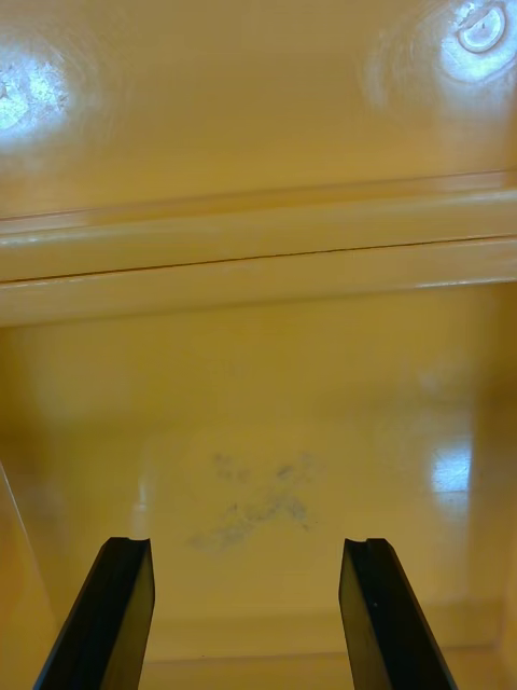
From where the picture was taken, the point at (256,589) is about 27.2 cm away.
Comparing how far the point at (430,126) and the point at (99,519) are from the camera, the nearer is the point at (430,126).
Looking through the camera, the point at (267,72) is about 17.7 cm away.
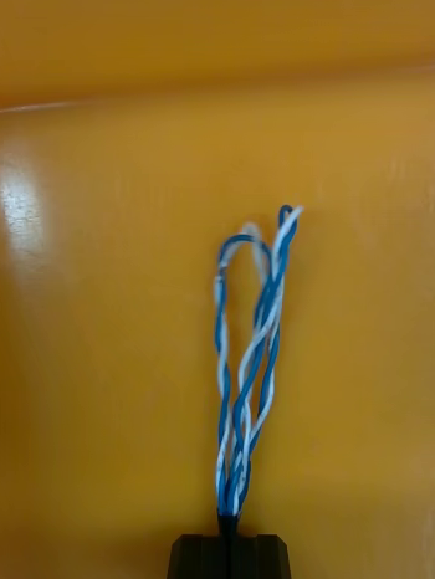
From where the picture was taken, the point at (221,384) is about 9.7 cm away.
Looking through the camera, the point at (375,404) is about 9.7 cm away.
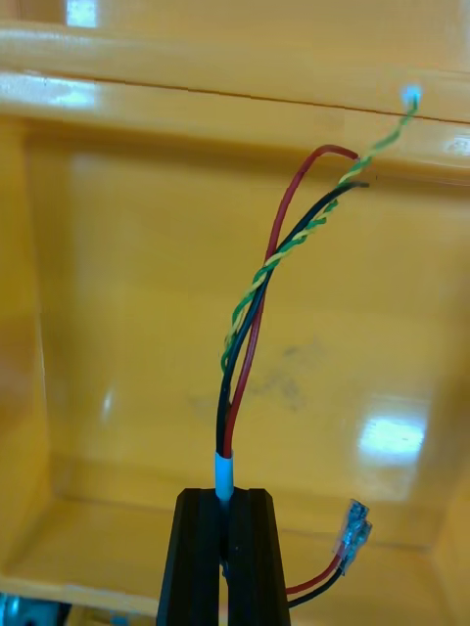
From where the picture was taken, the point at (71,79) is about 13.7 cm away.
Looking through the camera, the point at (189,312) is about 23.8 cm away.
